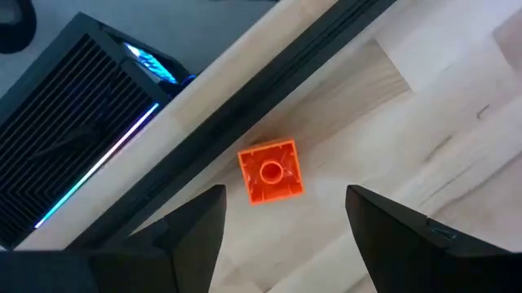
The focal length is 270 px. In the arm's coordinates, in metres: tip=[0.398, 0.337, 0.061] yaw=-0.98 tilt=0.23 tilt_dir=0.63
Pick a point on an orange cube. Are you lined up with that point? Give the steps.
Orange cube: at (271, 170)
Going straight down, the gripper lands at: (282, 174)
Gap right in the image ≈ -0.006 m
Gap up in the image ≈ 0.002 m
Image right, in the arm's axes = (cos(yaw), sin(yaw)) = (cos(-0.98), sin(-0.98)) = (0.557, -0.830)
Image up, in the arm's axes = (-sin(yaw), cos(yaw)) = (0.830, 0.557)
Move = gap right · image right + gap up · image up = -0.006 · (0.557, -0.830) + 0.002 · (0.830, 0.557) = (-0.002, 0.006) m
Target = tip + move = (0.398, 0.337) + (-0.002, 0.006) = (0.396, 0.343) m
Distance to move = √((-0.002)² + 0.006²) = 0.006 m
Lined up (within 0.02 m)? 0.006 < 0.02, so yes
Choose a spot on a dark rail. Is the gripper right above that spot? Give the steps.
Dark rail: at (244, 97)
Going straight down, the gripper lands at: (282, 174)
Gap right in the image ≈ -0.022 m
Gap up in the image ≈ 0.043 m
Image right, in the arm's axes = (cos(yaw), sin(yaw)) = (cos(-0.98), sin(-0.98)) = (0.557, -0.830)
Image up, in the arm's axes = (-sin(yaw), cos(yaw)) = (0.830, 0.557)
Move = gap right · image right + gap up · image up = -0.022 · (0.557, -0.830) + 0.043 · (0.830, 0.557) = (0.023, 0.042) m
Target = tip + move = (0.398, 0.337) + (0.023, 0.042) = (0.421, 0.379) m
Distance to move = √(0.023² + 0.042²) = 0.048 m
Lined up (within 0.02 m)? 0.048 ≥ 0.02, so no
